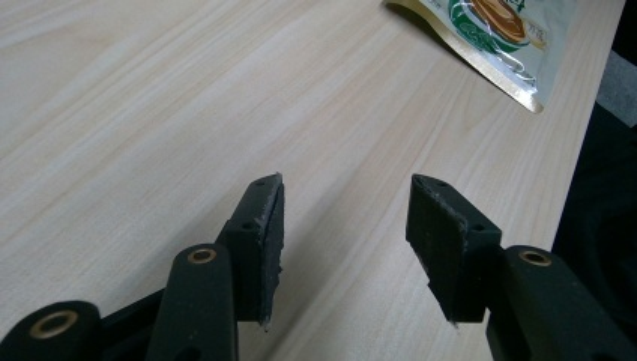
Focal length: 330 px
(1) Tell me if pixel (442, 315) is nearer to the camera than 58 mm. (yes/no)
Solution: No
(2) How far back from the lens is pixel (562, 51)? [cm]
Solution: 24.3
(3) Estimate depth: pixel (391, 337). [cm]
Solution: 13.5
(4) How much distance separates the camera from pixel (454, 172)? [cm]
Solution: 17.5
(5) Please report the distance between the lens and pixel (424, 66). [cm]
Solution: 20.1
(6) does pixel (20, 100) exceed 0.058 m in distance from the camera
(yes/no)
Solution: Yes
